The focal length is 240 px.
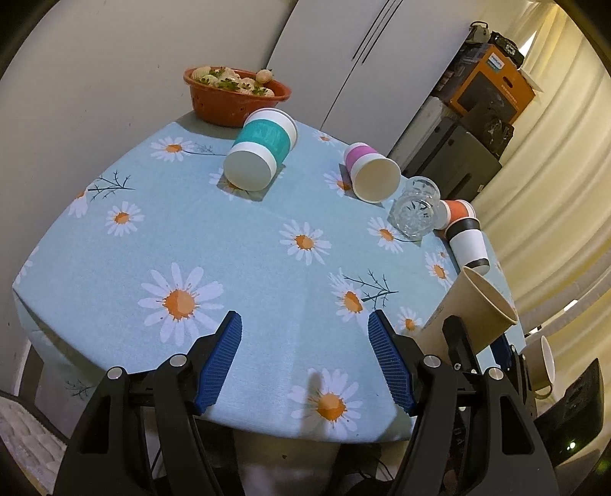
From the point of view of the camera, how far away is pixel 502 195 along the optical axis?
0.89 m

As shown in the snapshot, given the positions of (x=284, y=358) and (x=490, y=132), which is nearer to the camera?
(x=284, y=358)

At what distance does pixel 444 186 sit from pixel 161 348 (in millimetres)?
1337

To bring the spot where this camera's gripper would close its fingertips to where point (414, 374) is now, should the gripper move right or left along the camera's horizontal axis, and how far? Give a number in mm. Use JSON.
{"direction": "right", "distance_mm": 38}

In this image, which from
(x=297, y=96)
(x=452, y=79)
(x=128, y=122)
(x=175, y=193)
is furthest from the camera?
(x=297, y=96)

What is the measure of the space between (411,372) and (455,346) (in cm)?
9.5

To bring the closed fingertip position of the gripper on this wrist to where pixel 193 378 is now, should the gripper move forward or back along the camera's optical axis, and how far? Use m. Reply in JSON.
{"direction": "back", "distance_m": 0.063}

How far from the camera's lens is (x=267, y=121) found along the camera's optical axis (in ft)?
0.77

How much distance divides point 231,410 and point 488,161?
1.40 metres

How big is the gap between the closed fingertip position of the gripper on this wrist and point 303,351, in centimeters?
5.5

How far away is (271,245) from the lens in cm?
21.9

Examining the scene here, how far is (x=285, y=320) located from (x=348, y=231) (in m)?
0.14

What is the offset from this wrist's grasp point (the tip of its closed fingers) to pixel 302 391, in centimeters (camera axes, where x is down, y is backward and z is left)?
(6.3, -1.9, 0.3)

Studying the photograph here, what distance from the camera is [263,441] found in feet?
0.46

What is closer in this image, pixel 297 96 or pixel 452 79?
pixel 452 79

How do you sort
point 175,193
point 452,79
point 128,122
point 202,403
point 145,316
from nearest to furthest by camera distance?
point 202,403, point 145,316, point 175,193, point 128,122, point 452,79

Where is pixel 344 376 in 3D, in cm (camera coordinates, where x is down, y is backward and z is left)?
(9.7, -16.8, -3.0)

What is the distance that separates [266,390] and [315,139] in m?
0.42

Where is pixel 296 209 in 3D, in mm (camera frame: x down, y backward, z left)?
(-51, -264, 11)

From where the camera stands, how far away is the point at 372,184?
321 mm

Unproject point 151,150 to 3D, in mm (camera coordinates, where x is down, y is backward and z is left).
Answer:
(-131, -229, 196)

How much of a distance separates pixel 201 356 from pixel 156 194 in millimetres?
190

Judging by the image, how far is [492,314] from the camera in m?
0.12

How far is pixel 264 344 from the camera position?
161mm

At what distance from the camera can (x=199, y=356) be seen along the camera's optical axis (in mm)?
78

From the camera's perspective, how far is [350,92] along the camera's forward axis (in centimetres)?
122.7

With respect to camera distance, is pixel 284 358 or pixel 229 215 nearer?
pixel 284 358
